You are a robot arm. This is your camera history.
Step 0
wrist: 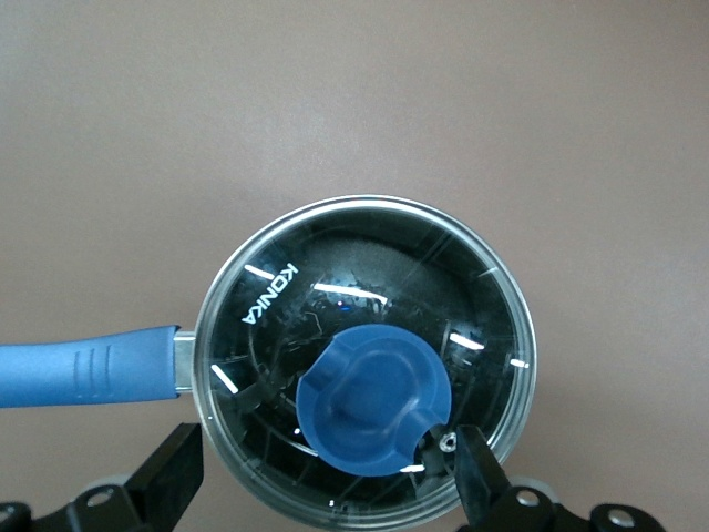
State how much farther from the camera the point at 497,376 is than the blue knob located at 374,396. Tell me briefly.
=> 56 millimetres farther.
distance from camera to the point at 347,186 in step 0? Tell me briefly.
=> Looks like 296 millimetres.
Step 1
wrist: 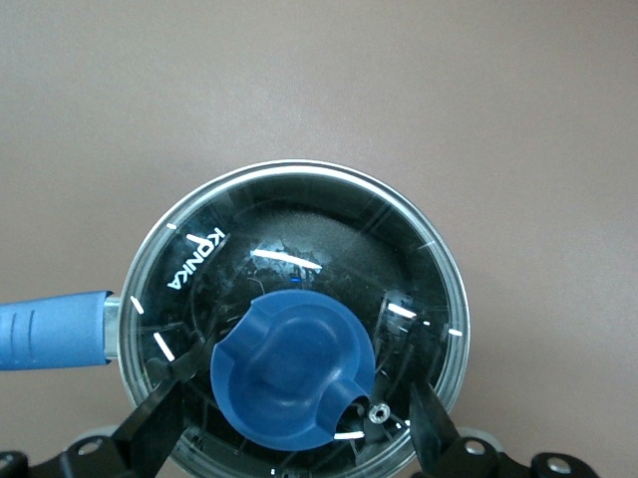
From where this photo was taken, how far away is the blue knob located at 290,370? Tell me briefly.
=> Maybe 147 millimetres.
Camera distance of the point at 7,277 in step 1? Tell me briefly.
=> Roughly 269 millimetres from the viewpoint.
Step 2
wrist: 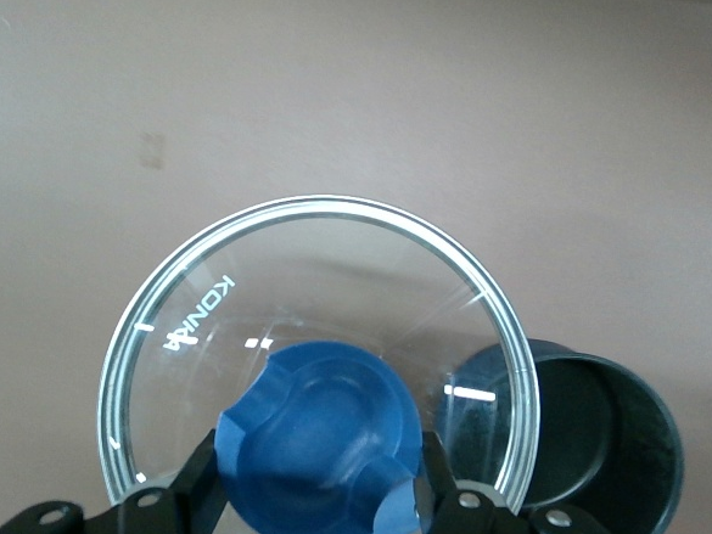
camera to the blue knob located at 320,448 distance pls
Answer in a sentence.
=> The camera is 139 millimetres from the blue knob located at 320,448.
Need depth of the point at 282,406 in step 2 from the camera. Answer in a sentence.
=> It's 138 millimetres away.
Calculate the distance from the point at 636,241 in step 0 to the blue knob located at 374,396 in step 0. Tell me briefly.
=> Roughly 245 millimetres in a straight line.
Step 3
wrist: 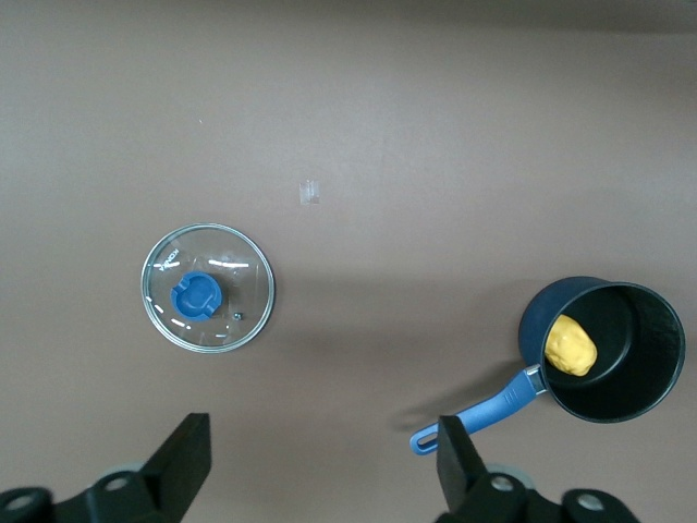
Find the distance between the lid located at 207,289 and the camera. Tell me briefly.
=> Depth: 504 millimetres.
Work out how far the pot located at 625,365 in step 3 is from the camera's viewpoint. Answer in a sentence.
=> The depth is 556 millimetres.
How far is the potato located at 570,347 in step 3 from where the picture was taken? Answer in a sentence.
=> The camera is 512 millimetres from the potato located at 570,347 in step 3.
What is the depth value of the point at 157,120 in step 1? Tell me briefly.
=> 268 millimetres, roughly.
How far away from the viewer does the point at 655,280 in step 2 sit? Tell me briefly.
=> Roughly 410 millimetres from the viewpoint.
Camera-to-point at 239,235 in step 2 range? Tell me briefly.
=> About 190 millimetres.
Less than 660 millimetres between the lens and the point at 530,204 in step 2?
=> Yes.
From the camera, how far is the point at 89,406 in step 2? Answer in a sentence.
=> Its depth is about 411 millimetres.
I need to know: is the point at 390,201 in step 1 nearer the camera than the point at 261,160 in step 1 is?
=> Yes.
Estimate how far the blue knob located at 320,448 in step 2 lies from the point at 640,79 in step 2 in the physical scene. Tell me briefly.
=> Straight line: 422 millimetres.
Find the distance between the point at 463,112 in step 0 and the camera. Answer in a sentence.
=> I'd say 296 millimetres.
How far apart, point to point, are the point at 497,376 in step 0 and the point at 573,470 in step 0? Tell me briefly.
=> Just about 150 millimetres.
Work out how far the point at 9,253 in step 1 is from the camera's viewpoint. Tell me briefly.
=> Roughly 268 millimetres.
